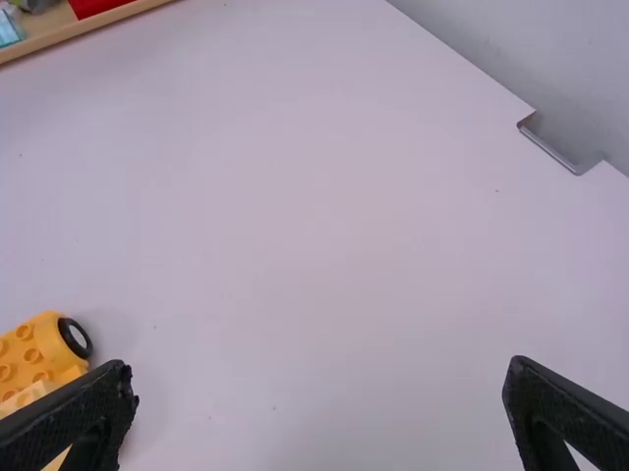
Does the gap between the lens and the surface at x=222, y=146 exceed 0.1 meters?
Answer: yes
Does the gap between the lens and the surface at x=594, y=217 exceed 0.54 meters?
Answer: no
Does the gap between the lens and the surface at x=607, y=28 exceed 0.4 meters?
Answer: no
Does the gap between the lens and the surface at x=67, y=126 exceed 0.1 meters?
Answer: yes
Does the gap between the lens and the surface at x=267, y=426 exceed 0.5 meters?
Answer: no
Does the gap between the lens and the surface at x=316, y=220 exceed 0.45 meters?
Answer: no
